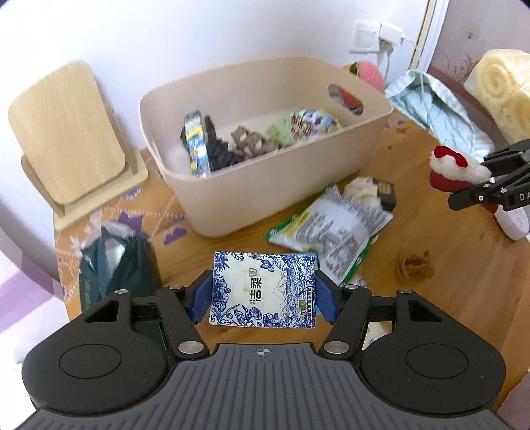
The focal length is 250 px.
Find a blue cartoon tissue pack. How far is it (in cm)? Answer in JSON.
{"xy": [258, 290], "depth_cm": 12.7}
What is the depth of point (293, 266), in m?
0.132
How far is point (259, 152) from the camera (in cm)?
31.8
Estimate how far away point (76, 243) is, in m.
0.273
